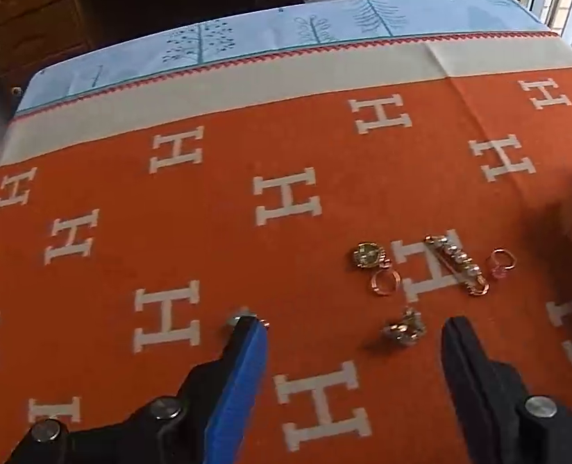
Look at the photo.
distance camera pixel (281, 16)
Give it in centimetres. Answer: approx. 46.8 cm
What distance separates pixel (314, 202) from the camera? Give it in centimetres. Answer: approx. 30.2 cm
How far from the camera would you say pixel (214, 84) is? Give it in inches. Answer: approx. 15.6 in
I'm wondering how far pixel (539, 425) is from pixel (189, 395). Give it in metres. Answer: approx. 0.072 m
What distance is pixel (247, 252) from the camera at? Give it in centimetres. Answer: approx. 28.5 cm
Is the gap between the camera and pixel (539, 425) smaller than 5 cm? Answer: no
